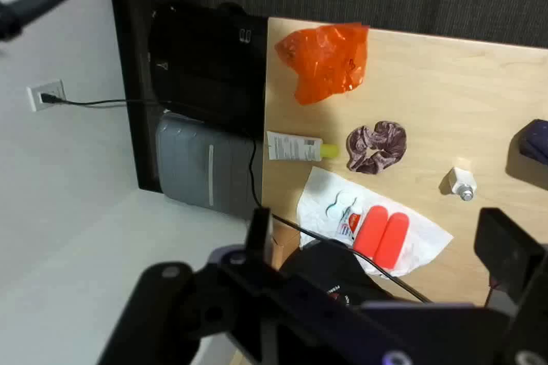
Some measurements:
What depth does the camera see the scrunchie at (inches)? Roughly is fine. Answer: 24 inches.
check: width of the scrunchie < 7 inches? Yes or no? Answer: Yes.
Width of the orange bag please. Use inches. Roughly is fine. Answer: 5 inches.
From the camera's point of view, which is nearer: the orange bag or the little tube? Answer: The orange bag.
